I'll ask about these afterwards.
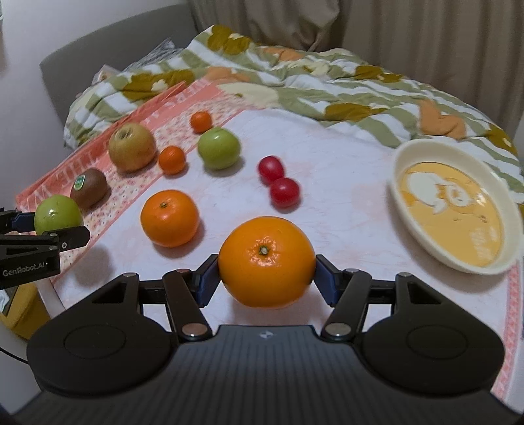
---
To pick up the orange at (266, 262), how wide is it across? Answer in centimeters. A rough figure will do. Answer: Around 5 centimeters across.
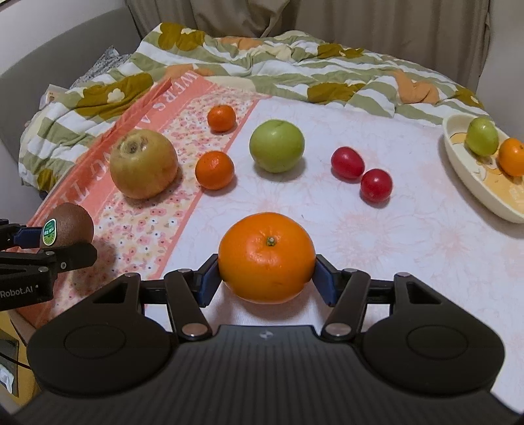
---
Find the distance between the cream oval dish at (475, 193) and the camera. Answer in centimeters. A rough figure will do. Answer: That's 19 centimeters.
